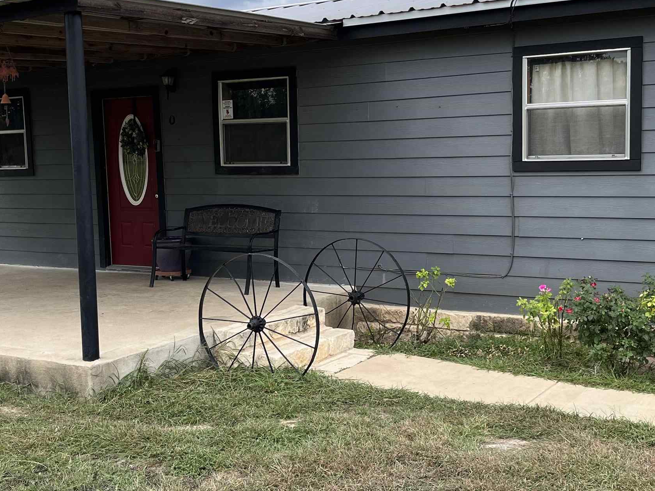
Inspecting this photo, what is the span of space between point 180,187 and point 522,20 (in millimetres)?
3766

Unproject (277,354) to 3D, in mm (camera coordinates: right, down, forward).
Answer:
(-350, 766, 5990)

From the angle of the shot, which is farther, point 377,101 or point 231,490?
point 377,101

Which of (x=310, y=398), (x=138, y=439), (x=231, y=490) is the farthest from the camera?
(x=310, y=398)

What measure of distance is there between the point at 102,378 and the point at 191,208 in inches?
130

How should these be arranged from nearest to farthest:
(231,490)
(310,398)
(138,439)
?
(231,490) < (138,439) < (310,398)

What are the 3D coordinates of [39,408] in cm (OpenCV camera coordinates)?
(-166, 94, 488)

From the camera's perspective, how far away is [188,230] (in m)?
8.12

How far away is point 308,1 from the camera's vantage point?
9.50 meters

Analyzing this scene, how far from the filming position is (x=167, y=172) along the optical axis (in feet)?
28.1

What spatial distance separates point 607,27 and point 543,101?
2.25 feet

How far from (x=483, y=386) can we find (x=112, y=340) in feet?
8.12

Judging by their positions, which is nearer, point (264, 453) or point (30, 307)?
point (264, 453)

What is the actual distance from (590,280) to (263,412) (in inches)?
108

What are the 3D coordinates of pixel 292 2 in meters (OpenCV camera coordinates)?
(-0.40, -2.74, 9.61)

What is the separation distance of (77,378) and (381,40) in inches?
150

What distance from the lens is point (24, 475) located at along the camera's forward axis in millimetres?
3795

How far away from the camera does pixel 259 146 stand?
7947mm

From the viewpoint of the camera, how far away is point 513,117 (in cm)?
663

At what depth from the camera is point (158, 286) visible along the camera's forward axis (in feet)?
26.3

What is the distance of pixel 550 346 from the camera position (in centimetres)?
616

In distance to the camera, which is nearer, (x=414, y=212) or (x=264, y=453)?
(x=264, y=453)

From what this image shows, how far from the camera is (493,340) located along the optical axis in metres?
6.71
